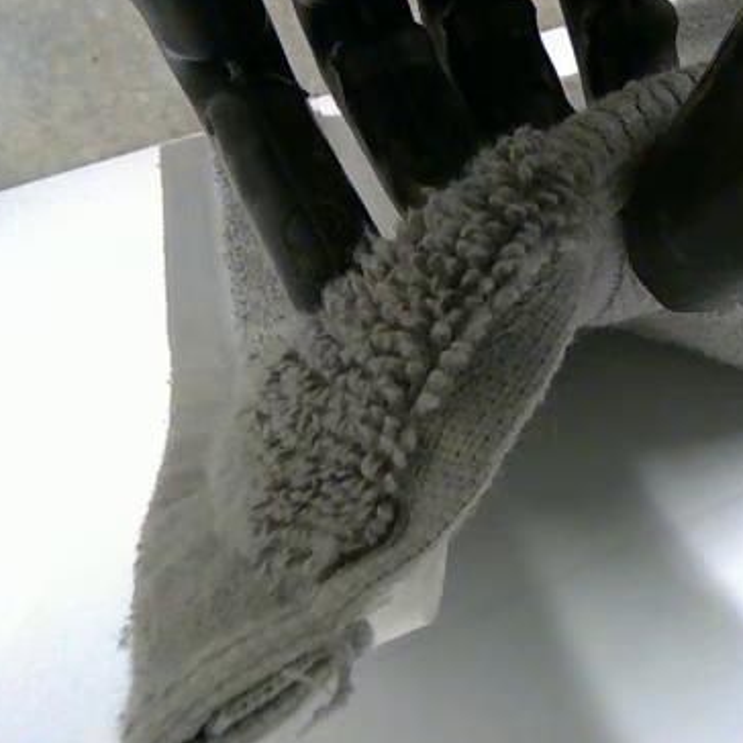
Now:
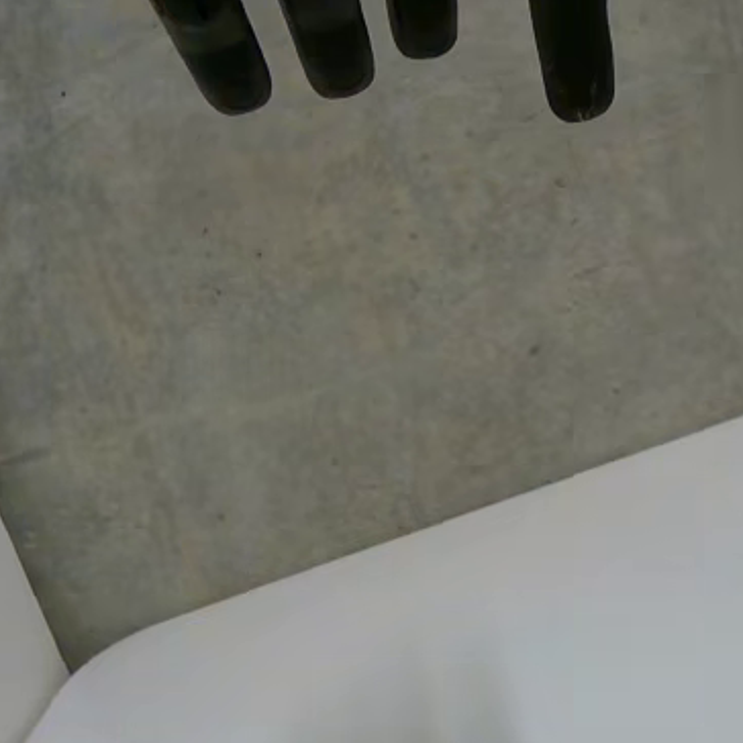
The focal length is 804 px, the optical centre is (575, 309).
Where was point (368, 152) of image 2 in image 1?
out of view
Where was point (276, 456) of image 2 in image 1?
[27, 49]
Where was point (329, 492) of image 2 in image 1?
[92, 91]
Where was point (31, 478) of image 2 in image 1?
out of view
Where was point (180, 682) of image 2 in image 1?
out of view
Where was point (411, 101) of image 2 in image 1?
out of view
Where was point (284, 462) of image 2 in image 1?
[37, 56]
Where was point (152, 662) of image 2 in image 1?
out of view
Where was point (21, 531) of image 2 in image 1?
out of view
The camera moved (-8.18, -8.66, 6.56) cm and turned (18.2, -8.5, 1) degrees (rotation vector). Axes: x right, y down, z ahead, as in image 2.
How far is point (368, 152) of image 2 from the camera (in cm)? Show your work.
Match in image 1: out of view, so can't triangulate
Estimated depth: about 53.7 cm
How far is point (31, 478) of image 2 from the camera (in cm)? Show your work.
Match in image 1: out of view, so can't triangulate
Estimated depth: about 51.2 cm
